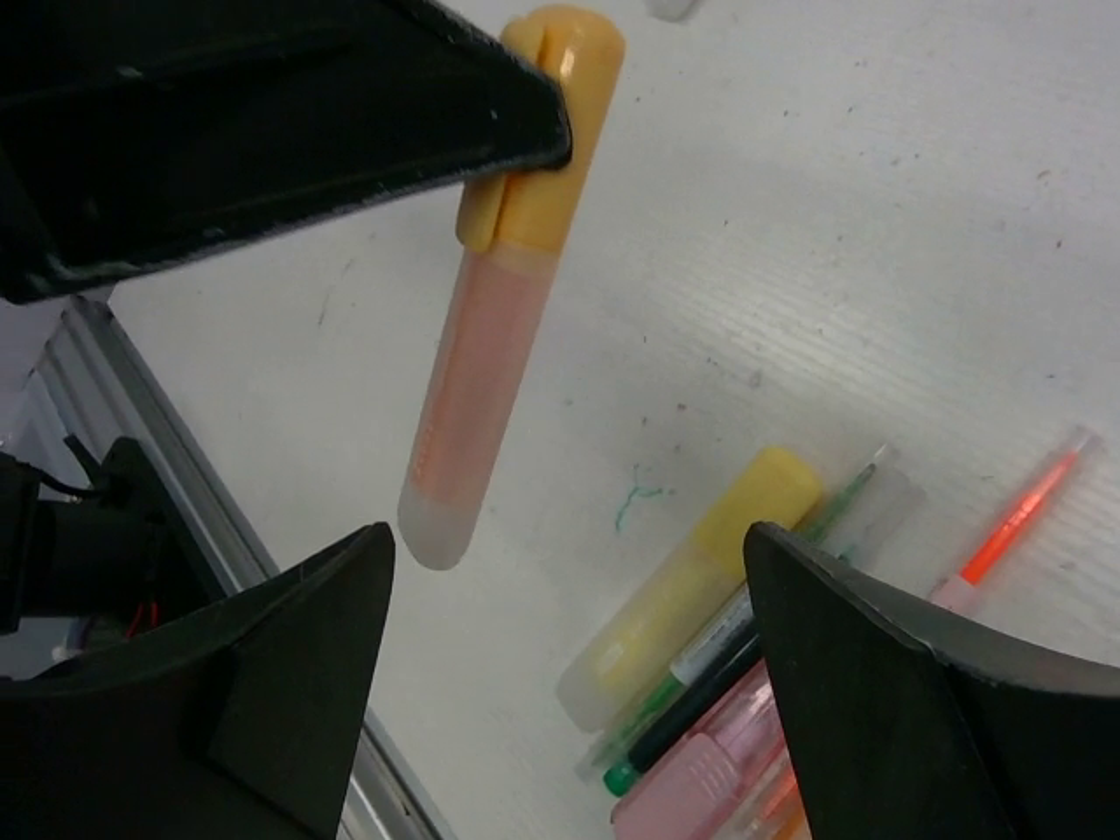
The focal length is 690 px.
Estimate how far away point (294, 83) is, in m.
0.099
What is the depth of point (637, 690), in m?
0.230
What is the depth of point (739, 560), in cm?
21.4
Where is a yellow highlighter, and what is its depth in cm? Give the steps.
Location: (686, 594)
Endpoints: (661, 565), (712, 613)
Size in the image = √((712 - 661)² + (613 - 565)²) = 70 px
Actual size ≈ 2.3 cm
Depth = focal length · actual size / size in the image = 690 · 2.3 / 70 = 22.7 cm
